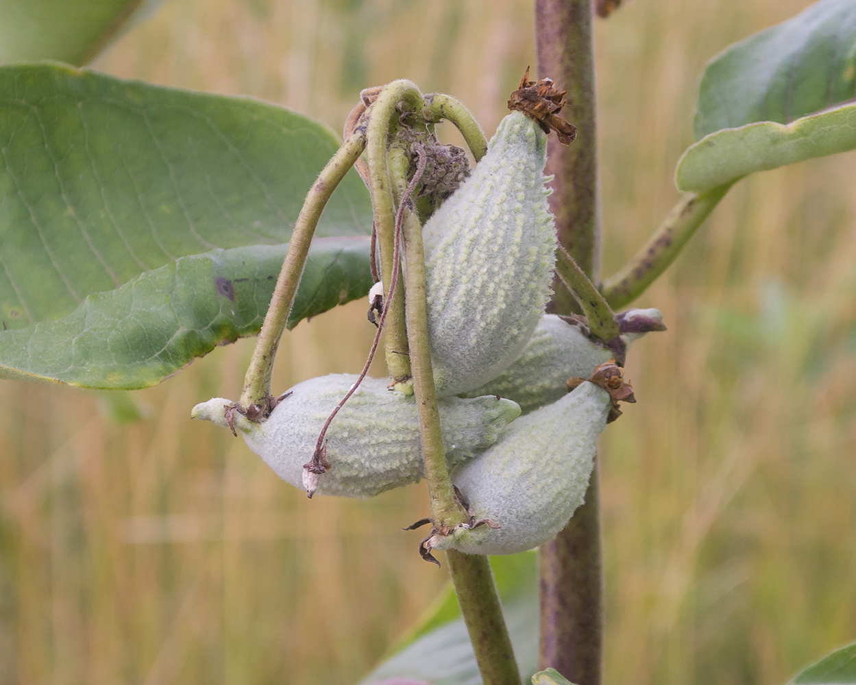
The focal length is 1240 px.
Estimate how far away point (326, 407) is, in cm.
25.9
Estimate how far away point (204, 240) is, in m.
0.35
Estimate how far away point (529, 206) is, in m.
0.26
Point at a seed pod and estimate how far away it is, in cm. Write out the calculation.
Location: (363, 433)
Opposite edges: (191, 415), (502, 433)
Size in the image = √((502 - 191)² + (433 - 415)²) = 312 px
True size ≈ 6.6 cm
Depth = focal length · true size / size in the image = 1240 · 6.6 / 312 = 26.2 cm
